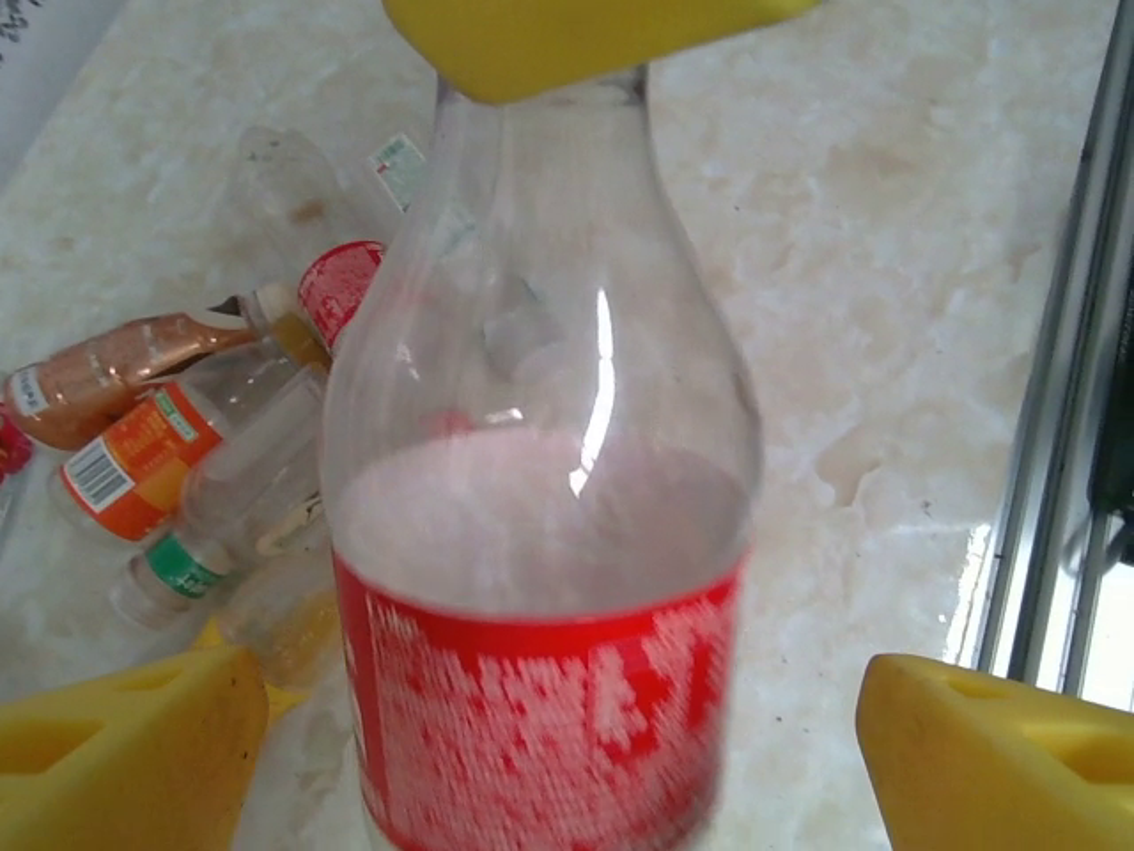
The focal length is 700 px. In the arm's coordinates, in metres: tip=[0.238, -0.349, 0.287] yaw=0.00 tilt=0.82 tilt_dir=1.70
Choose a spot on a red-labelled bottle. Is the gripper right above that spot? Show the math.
Red-labelled bottle: pixel (532, 585)
Where the gripper would land: (561, 685)
Error right in the image ≈ 0.000 m
Error up in the image ≈ 0.010 m
Image right, in the arm's axes = (cos(yaw), sin(yaw)) = (cos(0.00), sin(0.00)) = (1.000, 0.000)
Image up, in the arm's axes = (-sin(yaw), cos(yaw)) = (0.000, 1.000)
Move = error right × image right + error up × image up = 0.000 × (1.000, 0.000) + 0.010 × (0.000, 1.000) = (0.000, 0.010) m
Target = tip + move = (0.238, -0.349) + (0.000, 0.010) = (0.238, -0.339) m
Distance to move = √(0.000² + 0.010²) = 0.010 m
Lined up (within 0.02 m)? 0.010 < 0.02, so yes
